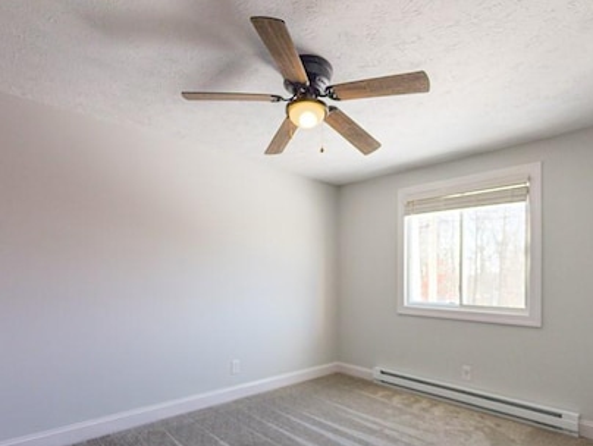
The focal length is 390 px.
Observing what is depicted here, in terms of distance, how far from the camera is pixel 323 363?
4519mm

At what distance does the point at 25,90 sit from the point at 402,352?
3.91 m

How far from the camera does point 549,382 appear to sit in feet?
9.74

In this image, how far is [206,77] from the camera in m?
2.42

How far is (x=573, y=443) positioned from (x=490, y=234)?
5.85 feet

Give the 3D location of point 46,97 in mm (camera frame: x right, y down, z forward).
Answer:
(-1681, -825, 2743)

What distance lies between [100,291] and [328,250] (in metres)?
2.62

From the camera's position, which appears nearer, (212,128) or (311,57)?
(311,57)

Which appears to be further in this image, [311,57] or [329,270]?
[329,270]

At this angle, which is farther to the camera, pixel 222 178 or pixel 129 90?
pixel 222 178

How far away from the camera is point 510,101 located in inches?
105

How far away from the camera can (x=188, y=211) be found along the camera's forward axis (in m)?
3.51

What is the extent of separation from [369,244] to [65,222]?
10.00 feet

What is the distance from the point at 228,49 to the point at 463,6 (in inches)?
45.0

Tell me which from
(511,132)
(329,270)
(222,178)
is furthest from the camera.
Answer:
(329,270)

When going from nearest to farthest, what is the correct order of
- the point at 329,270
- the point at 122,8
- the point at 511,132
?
the point at 122,8 < the point at 511,132 < the point at 329,270

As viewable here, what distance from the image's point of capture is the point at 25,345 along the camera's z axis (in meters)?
2.58

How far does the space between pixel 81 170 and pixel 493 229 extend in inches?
138

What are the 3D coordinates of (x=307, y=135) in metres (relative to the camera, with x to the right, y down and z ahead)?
(0.10, -0.70, 3.29)

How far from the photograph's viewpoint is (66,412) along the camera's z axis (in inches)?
106

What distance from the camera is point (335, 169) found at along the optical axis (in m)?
4.23

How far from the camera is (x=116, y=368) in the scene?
9.69ft

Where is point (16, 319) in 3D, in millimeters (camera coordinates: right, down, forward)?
(-1851, 651, 2561)
